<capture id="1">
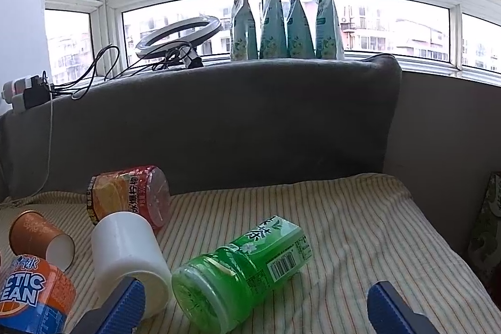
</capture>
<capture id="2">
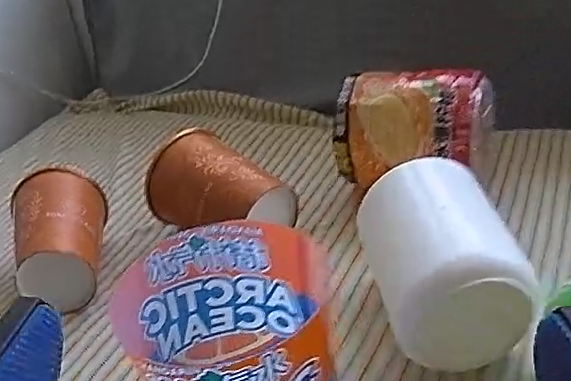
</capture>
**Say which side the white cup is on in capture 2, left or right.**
right

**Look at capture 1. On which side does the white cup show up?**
left

